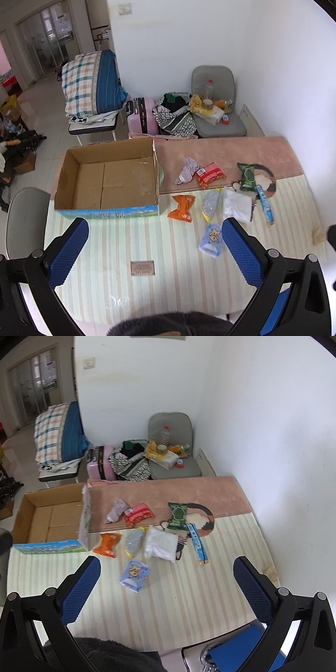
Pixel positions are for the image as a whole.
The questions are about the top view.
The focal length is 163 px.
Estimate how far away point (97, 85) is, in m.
1.093
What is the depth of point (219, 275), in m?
0.411
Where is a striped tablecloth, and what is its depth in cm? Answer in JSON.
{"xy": [127, 246], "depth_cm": 48.6}
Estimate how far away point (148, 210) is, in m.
0.454
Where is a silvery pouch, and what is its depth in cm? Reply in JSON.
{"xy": [210, 204], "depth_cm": 50.8}
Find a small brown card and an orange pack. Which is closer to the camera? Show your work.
Small brown card: pixel (143, 268), depth ≈ 44.5 cm
Orange pack: pixel (181, 208), depth ≈ 49.4 cm
Compare the depths: 44.5 < 49.4
Closer: small brown card
